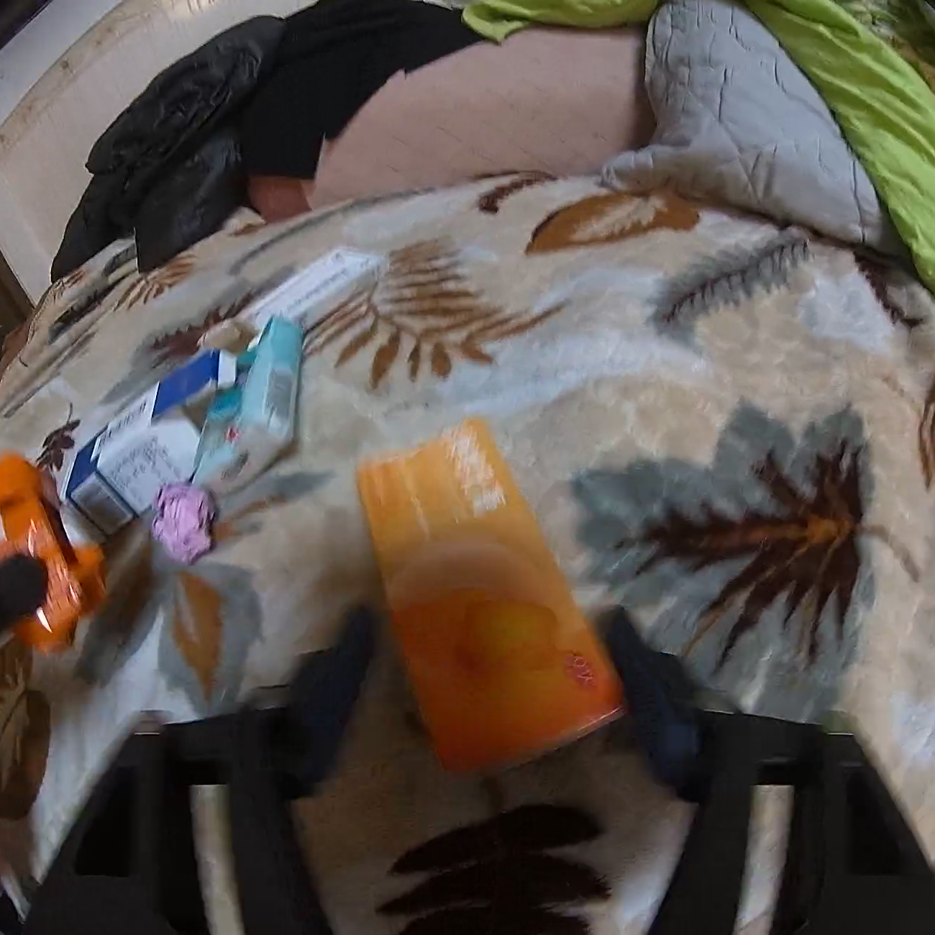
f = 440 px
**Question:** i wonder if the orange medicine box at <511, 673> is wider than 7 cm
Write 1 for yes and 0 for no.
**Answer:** 0

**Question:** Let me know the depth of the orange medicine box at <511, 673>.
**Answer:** about 9.9 cm

